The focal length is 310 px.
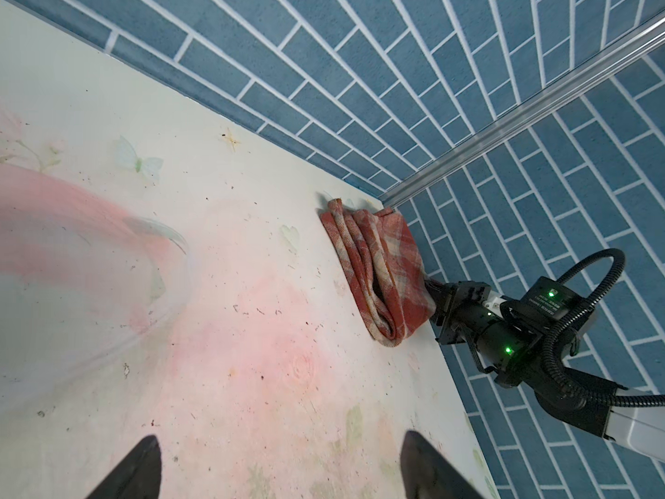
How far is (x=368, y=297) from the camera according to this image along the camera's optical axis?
18.28 inches

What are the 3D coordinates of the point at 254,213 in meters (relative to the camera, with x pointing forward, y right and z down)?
(0.355, -0.094, -0.038)

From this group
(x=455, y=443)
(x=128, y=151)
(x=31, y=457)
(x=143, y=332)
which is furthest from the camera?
(x=455, y=443)

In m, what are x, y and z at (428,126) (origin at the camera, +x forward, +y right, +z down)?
(0.633, 0.169, -0.212)

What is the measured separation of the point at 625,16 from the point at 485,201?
30.2 cm

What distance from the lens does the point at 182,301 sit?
23.0 cm

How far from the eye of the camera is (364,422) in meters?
0.360

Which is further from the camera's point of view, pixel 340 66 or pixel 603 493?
pixel 603 493

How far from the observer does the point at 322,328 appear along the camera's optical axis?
0.368 meters

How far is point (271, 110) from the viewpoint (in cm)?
45.2

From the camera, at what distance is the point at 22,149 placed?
0.588 ft

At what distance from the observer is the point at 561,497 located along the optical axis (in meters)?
0.605

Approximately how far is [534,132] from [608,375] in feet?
1.386

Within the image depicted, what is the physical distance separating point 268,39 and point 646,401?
52.7 centimetres

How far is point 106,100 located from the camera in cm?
25.0

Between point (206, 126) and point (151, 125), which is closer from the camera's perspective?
point (151, 125)

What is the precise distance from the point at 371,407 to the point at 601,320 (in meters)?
0.464

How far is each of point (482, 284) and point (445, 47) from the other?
1.058ft

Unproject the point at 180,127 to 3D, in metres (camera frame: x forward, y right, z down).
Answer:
(0.313, -0.163, -0.120)

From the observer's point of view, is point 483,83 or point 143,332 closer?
point 143,332

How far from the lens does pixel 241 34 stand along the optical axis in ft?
1.129

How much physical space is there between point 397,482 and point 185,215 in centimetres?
36.0

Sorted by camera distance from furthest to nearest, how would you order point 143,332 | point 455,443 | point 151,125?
point 455,443 → point 151,125 → point 143,332
